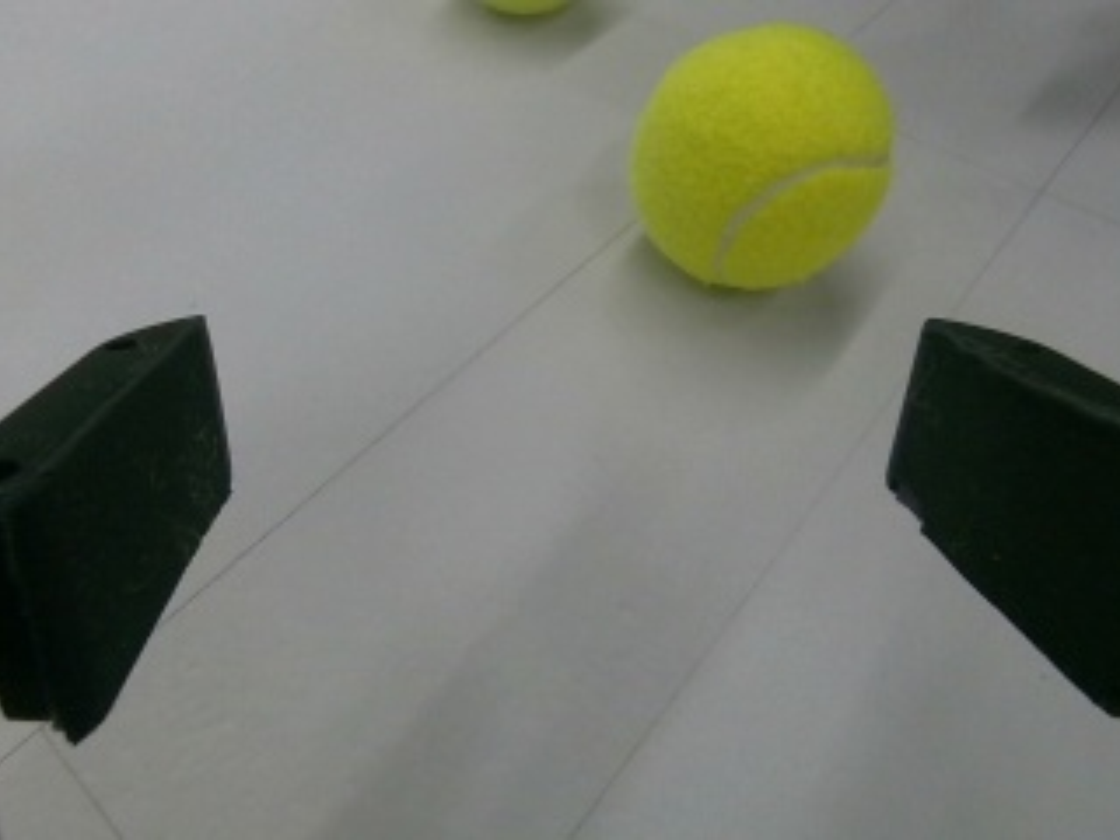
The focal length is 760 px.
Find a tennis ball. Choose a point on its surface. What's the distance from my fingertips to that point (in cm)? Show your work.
Where the fingertips would meet: at (543, 387), depth ≈ 10.8 cm
Tennis ball: at (761, 155), depth ≈ 17.6 cm
Ahead = object depth - fingertip depth = 17.6 - 10.8 = 6.8 cm
Right of the fingertips ≈ 5.3 cm
Down from the fingertips ≈ -5.7 cm
Distance = √(ahead² + right² + down²) = √(6.8² + 5.3² + (-5.7)²) = 10.3 cm
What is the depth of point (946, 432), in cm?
8.6
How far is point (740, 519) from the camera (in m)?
0.18
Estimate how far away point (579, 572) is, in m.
0.17
